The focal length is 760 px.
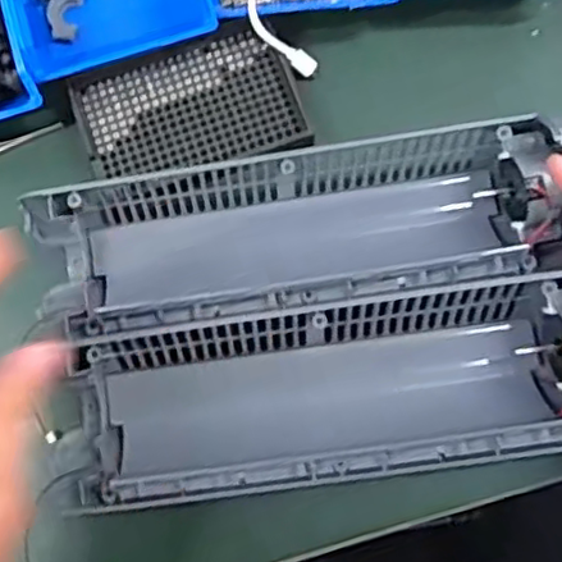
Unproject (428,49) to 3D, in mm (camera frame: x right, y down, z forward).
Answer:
(94, -150, 485)

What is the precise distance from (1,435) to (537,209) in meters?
0.29

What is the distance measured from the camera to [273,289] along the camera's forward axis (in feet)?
1.35

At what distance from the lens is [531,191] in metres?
0.42

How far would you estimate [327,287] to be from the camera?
1.351ft

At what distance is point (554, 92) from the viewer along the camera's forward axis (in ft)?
1.61

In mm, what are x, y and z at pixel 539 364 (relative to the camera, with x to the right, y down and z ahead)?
(141, 42, 455)

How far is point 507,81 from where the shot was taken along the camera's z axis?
48.8 cm

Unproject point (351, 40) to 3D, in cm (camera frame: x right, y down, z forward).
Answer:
(4.5, -15.6, 47.9)

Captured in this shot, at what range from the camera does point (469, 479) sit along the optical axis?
0.48 meters

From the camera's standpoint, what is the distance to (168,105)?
1.530 ft

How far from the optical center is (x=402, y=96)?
485mm

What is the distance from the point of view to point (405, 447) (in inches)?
16.09

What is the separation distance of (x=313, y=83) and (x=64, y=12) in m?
0.17

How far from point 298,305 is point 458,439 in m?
0.10

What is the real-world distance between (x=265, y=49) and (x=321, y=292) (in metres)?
0.16
